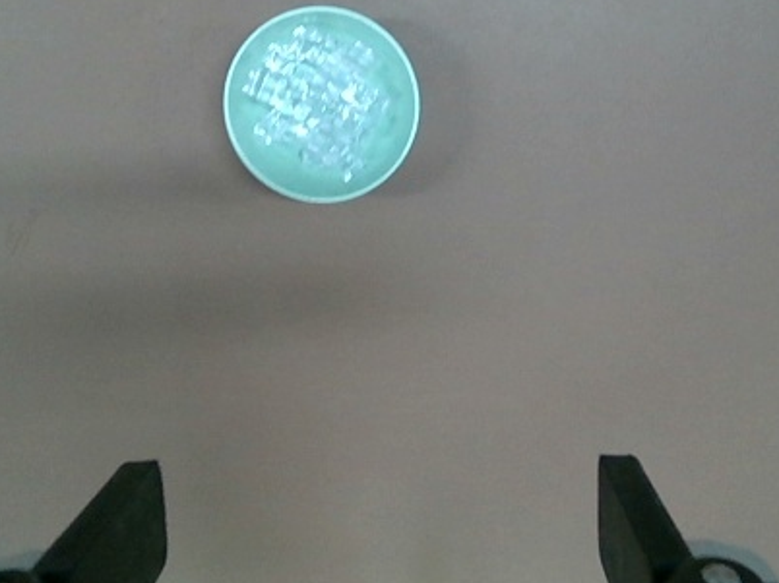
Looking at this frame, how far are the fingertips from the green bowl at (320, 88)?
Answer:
Measured from the fingertips, the green bowl at (320, 88) is 40.9 centimeters away.
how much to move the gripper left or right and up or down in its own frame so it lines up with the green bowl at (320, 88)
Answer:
The alignment correction needed for the green bowl at (320, 88) in the gripper's frame is 6.5 centimeters to the left and 9.5 centimeters up.
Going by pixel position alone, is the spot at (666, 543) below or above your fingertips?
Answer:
In the shot, the spot at (666, 543) is below the fingertips.
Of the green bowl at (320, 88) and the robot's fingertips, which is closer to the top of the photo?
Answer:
The green bowl at (320, 88) is nearer the top of the photo than the robot's fingertips.
